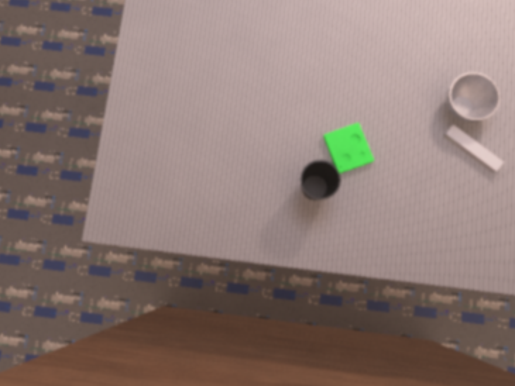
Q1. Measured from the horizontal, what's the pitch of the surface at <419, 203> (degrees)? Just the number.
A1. 0

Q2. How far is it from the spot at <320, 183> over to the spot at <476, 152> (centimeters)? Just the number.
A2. 34.7

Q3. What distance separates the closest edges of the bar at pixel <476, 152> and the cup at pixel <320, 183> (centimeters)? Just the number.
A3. 27.9

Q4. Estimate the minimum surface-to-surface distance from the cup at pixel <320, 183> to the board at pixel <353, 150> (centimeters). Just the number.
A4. 2.9

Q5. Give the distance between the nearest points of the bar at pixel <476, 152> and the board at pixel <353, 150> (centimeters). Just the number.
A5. 17.0

